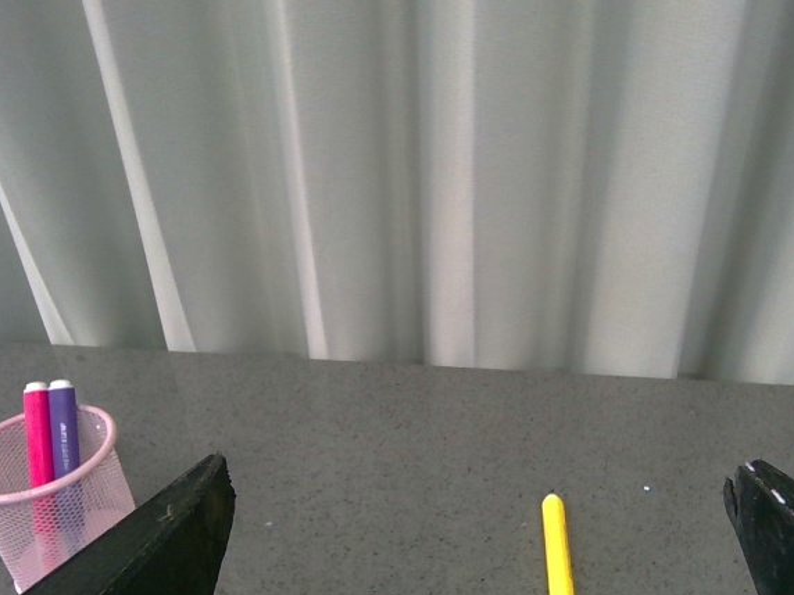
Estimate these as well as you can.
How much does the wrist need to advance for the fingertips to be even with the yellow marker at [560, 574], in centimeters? 19.8 cm in the pointing direction.
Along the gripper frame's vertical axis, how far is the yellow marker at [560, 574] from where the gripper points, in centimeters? The gripper should go 25.9 cm down.
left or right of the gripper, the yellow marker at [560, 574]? I'm going with right.
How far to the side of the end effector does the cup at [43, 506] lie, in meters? From here, 0.215 m to the left.
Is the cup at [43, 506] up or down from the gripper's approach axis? Shift down.
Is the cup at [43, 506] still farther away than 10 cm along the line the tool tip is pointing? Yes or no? yes
